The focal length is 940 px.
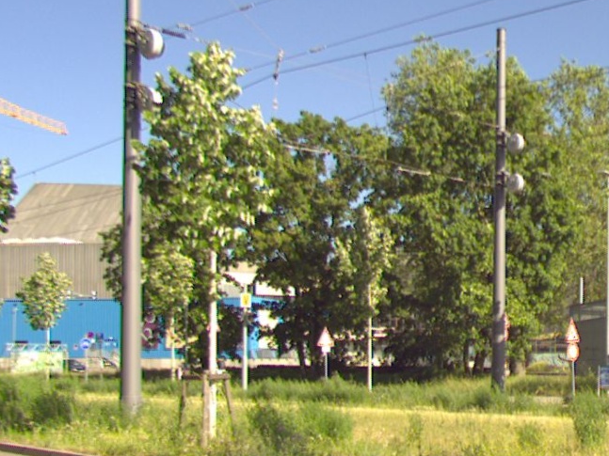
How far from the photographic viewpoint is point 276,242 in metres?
53.9

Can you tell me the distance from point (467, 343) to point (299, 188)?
14976 mm

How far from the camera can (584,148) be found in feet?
174

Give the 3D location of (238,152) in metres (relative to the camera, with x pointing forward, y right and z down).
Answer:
(14.53, -0.89, -1.05)

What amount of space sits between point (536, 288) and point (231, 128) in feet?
113

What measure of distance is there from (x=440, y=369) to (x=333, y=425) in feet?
111

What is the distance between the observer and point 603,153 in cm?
5893

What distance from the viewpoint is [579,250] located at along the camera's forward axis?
180ft

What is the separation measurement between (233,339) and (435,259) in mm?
15152

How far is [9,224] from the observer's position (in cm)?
2212

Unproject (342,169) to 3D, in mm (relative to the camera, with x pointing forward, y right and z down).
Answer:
(59375, 2502, -3474)

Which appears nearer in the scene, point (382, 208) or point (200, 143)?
point (200, 143)

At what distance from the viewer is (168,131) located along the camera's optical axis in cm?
1404

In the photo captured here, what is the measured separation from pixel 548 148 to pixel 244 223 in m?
36.3

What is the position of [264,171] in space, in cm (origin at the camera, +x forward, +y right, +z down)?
(1462, -53, -80)

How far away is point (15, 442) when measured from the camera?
15456 mm

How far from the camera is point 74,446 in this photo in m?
14.4

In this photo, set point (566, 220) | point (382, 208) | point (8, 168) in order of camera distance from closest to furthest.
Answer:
point (8, 168) < point (566, 220) < point (382, 208)

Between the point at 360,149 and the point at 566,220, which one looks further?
the point at 360,149

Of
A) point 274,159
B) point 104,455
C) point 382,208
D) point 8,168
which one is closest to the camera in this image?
point 104,455

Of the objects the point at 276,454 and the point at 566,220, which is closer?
the point at 276,454

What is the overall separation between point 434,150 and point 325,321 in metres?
14.0

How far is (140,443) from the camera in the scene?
14404 millimetres
